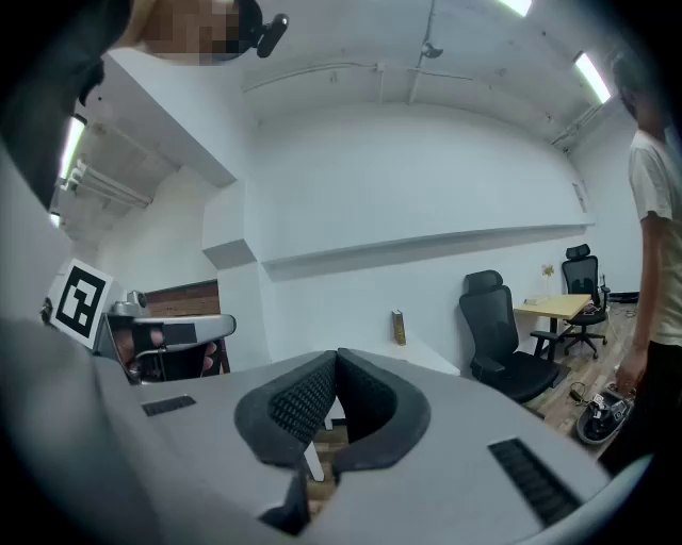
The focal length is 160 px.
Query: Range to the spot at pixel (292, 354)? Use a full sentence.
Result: In this image, the depth of the spot at pixel (292, 354) is roughly 1186 millimeters.
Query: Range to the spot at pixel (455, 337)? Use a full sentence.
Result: In this image, the depth of the spot at pixel (455, 337) is roughly 1132 millimeters.
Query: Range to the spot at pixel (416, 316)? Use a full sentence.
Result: In this image, the depth of the spot at pixel (416, 316) is roughly 1174 millimeters.
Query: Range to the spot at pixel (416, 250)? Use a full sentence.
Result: In this image, the depth of the spot at pixel (416, 250) is roughly 1231 millimeters.
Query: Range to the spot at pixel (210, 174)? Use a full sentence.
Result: In this image, the depth of the spot at pixel (210, 174) is roughly 905 millimeters.
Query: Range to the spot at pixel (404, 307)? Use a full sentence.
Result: In this image, the depth of the spot at pixel (404, 307) is roughly 1187 millimeters.
